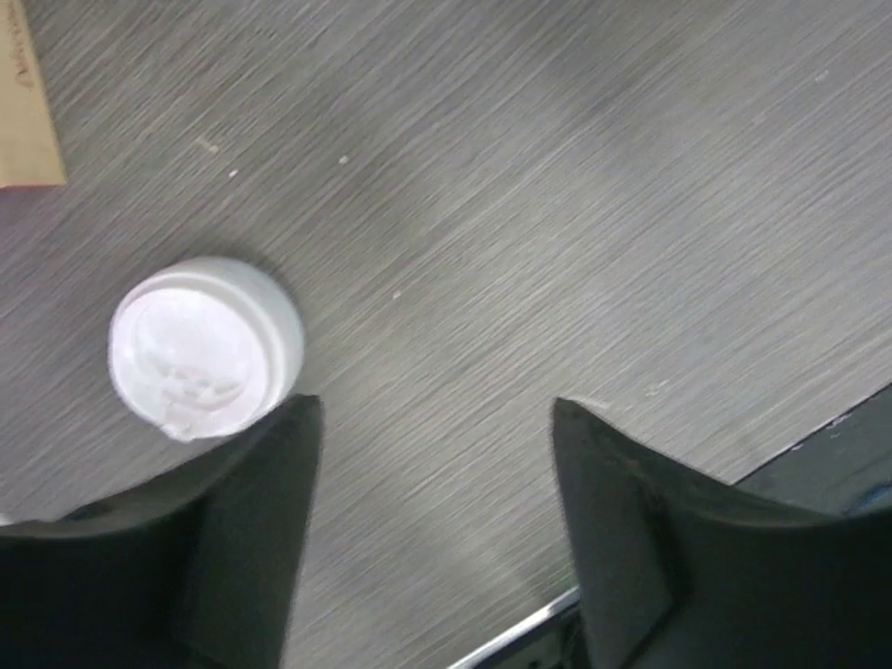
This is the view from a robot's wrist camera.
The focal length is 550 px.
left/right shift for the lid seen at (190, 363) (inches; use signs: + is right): -4.8
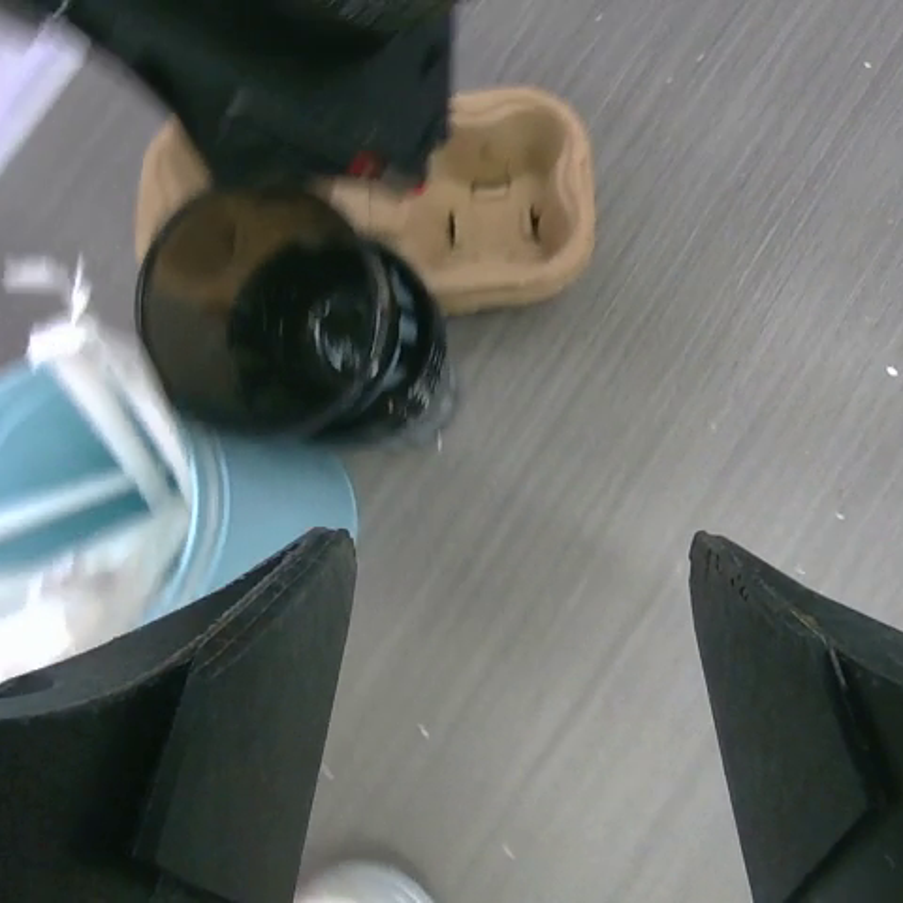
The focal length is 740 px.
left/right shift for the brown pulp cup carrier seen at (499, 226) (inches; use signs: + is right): -0.5
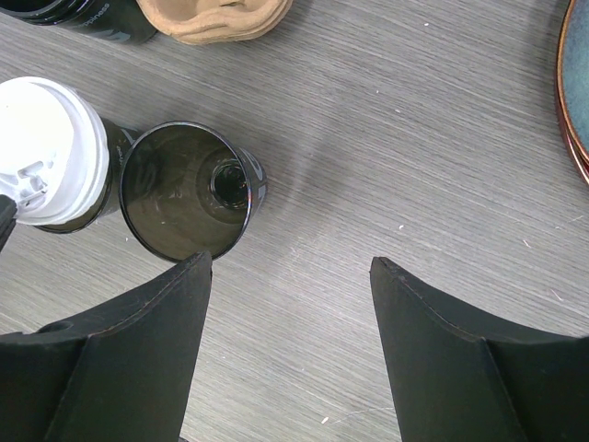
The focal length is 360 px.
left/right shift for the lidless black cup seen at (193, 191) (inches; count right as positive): -3.3
